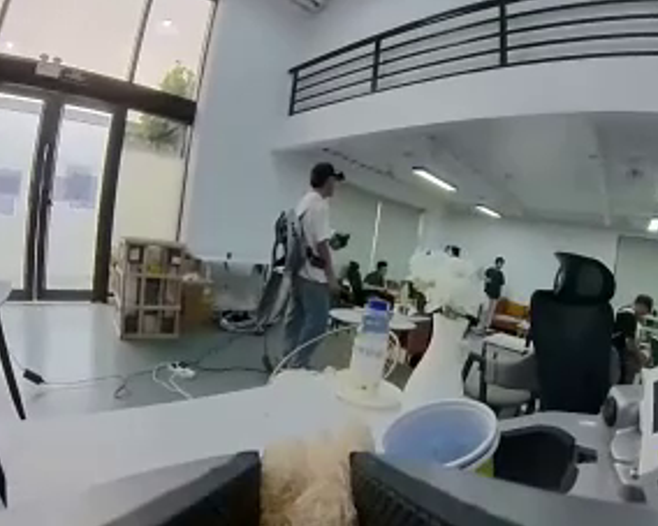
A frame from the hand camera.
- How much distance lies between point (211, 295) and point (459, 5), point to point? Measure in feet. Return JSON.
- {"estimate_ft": 14}
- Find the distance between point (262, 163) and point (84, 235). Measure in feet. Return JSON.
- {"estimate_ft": 8}
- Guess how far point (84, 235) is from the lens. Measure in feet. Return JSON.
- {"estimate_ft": 12}
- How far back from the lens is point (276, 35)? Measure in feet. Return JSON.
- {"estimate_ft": 15}
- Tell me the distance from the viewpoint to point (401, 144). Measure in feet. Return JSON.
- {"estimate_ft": 14}
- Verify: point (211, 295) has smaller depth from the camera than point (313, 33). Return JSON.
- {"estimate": true}
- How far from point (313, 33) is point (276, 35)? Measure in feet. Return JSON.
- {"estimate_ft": 2}
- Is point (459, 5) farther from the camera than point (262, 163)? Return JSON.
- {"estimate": false}
